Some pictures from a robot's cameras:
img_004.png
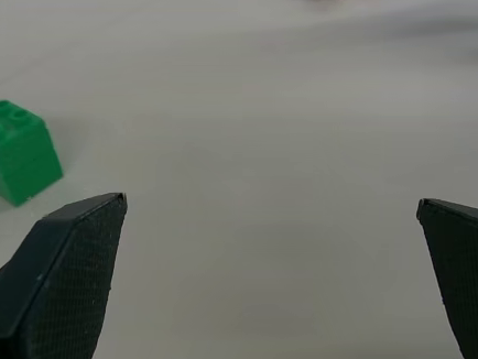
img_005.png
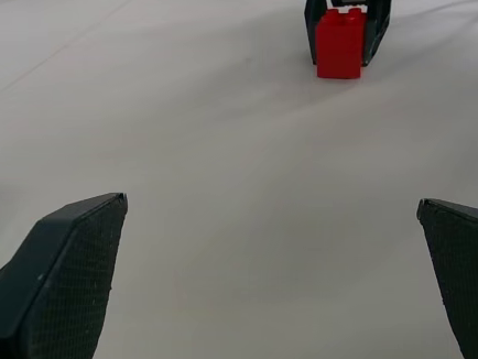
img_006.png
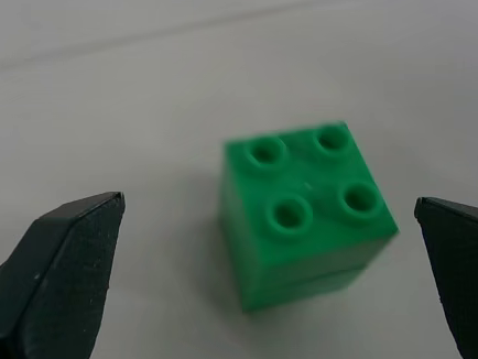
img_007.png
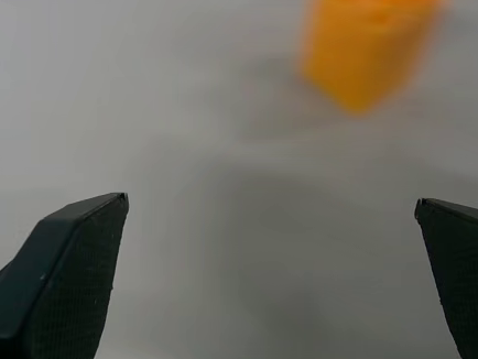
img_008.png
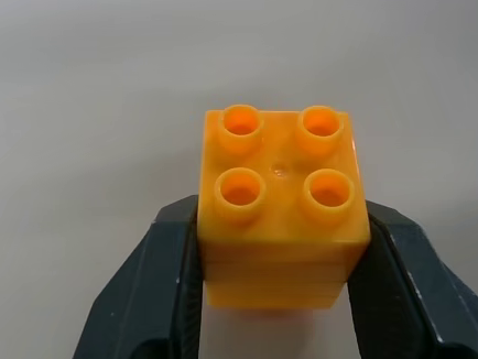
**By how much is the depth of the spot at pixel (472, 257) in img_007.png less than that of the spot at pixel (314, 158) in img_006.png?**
0.025 m.

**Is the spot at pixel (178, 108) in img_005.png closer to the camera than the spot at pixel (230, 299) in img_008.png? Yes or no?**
No.

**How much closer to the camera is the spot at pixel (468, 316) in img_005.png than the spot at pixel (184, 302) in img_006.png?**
0.035 m.

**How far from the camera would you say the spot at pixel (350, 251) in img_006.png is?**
About 0.098 m.

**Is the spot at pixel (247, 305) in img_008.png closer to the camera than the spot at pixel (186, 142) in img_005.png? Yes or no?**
Yes.

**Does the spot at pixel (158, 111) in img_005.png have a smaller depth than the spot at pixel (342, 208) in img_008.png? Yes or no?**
No.

